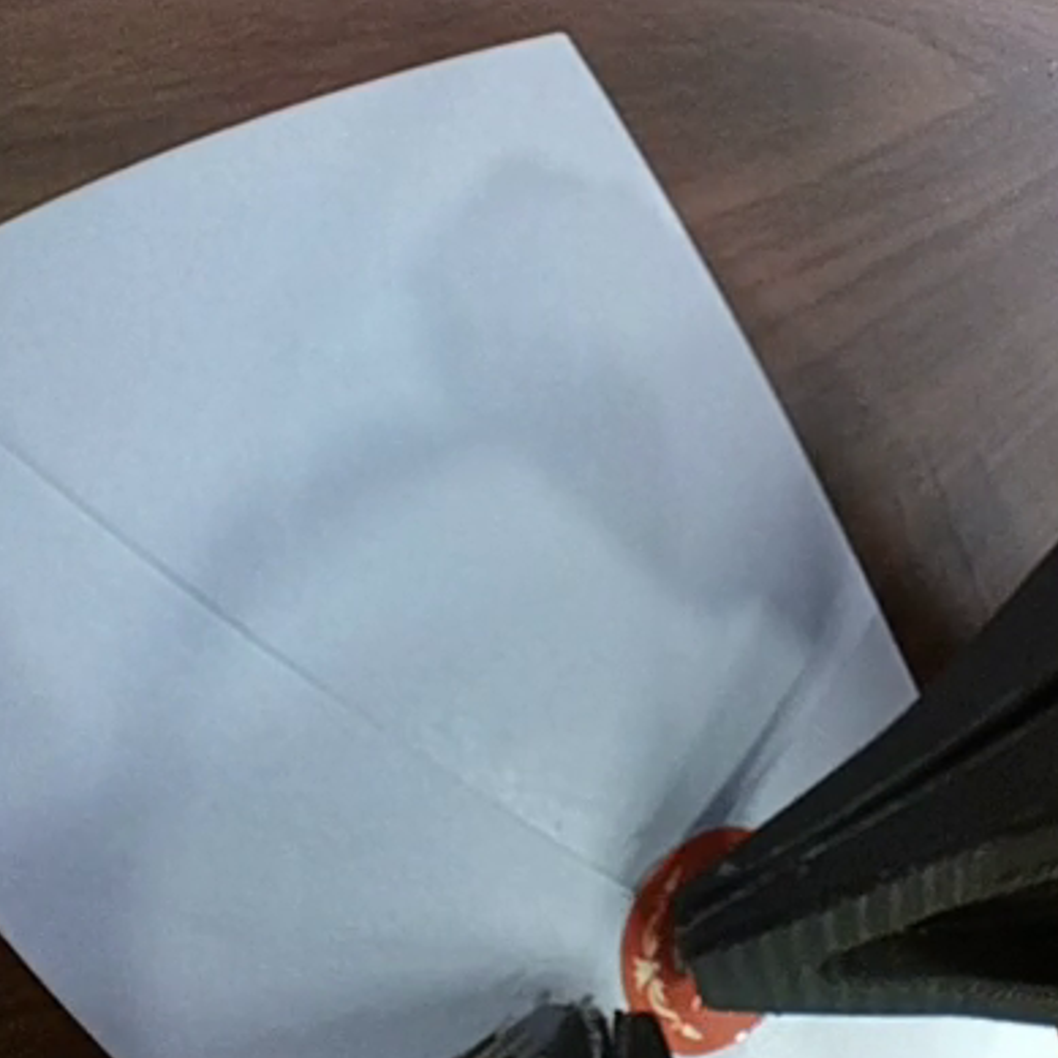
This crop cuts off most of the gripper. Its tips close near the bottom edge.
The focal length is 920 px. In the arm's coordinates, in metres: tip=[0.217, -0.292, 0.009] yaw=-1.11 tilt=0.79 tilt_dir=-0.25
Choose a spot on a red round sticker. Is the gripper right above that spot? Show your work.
Red round sticker: pixel (659, 991)
Where the gripper would land: (584, 1038)
Offset right in the image ≈ 0.009 m
Offset up in the image ≈ 0.005 m
Image right, in the arm's axes = (cos(yaw), sin(yaw)) = (cos(-1.11), sin(-1.11)) = (0.445, -0.896)
Image up, in the arm's axes = (-sin(yaw), cos(yaw)) = (0.896, 0.445)
Move = offset right × image right + offset up × image up = 0.009 × (0.445, -0.896) + 0.005 × (0.896, 0.445) = (0.008, -0.006) m
New position = tip + move = (0.217, -0.292) + (0.008, -0.006) = (0.225, -0.298) m
Distance to move = √(0.008² + (-0.006)²) = 0.010 m
Lined up (within 0.02 m)? 0.010 < 0.02, so yes
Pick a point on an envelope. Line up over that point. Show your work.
Envelope: pixel (308, 550)
Where the gripper would land: (584, 1038)
Offset right in the image ≈ -0.032 m
Offset up in the image ≈ 0.054 m
Image right, in the arm's axes = (cos(yaw), sin(yaw)) = (cos(-1.11), sin(-1.11)) = (0.445, -0.896)
Image up, in the arm's axes = (-sin(yaw), cos(yaw)) = (0.896, 0.445)
Move = offset right × image right + offset up × image up = -0.032 × (0.445, -0.896) + 0.054 × (0.896, 0.445) = (0.034, 0.053) m
New position = tip + move = (0.217, -0.292) + (0.034, 0.053) = (0.251, -0.239) m
Distance to move = √(0.034² + 0.053²) = 0.063 m
Lined up before moving (within 0.02 m)? 0.063 ≥ 0.02, so no
